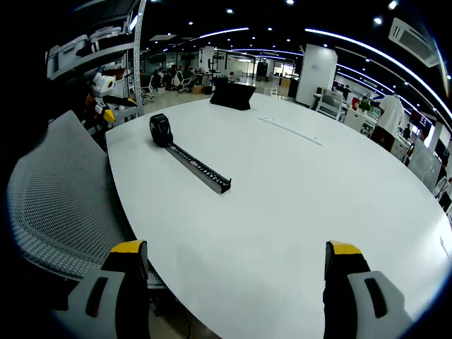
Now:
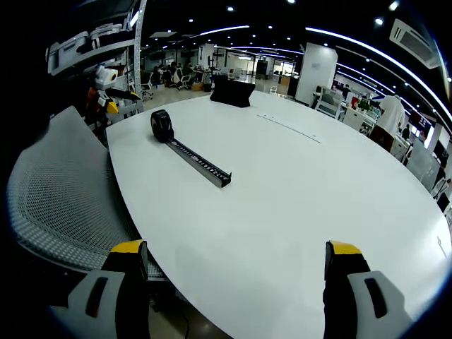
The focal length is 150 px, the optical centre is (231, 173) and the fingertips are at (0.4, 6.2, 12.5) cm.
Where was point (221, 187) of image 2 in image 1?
[221, 193]
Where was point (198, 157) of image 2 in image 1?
[197, 162]
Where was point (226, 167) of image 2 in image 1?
[225, 173]
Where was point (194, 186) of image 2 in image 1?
[193, 191]
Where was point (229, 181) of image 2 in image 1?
[228, 187]
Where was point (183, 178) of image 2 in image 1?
[182, 183]
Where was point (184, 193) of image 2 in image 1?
[183, 199]
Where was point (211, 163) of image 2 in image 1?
[210, 168]
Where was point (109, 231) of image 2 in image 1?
[107, 239]
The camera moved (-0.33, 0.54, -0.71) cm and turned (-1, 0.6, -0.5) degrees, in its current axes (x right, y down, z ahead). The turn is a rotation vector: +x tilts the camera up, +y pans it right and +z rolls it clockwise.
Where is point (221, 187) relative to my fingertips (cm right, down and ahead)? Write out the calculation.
Match in image 1: (221, 193)
Lens distortion: small
Corrected for the turn = (221, 193) rotated by (1, -0.6, 0.5) degrees = (219, 190)
Parallax in y = 190 − 187 = 3 px, too small to triangulate
Depth ≈ 28.4 cm
Right of the camera = (x − centre x) × depth / focal length = (221 − 231) × 28.4 / 150 = -1.9 cm
Down from the camera = (y − centre y) × depth / focal length = (187 − 173) × 28.4 / 150 = 2.7 cm
Offset = (right, down, depth) − fingertips = (-1.9, 2.7, 28.4) − (0.4, 6.2, 12.5) = (-2.3, -3.5, 15.9) cm
Between the fingers? no
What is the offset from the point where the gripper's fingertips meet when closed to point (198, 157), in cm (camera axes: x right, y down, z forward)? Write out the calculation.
Match in image 1: (197, 162)
Lens distortion: small
Corrected for the turn = (197, 162) rotated by (1, -0.6, 0.5) degrees = (195, 159)
Parallax in x = 195 − 198 = -3 px, too small to triangulate
Depth ≈ 33.0 cm
Right of the camera ≈ -7.6 cm
Down from the camera ≈ -3.7 cm
Offset = (right, down, depth) − fingertips = (-7.6, -3.7, 33.0) − (0.4, 6.2, 12.5) = (-8.0, -9.9, 20.5) cm
Between the fingers? no
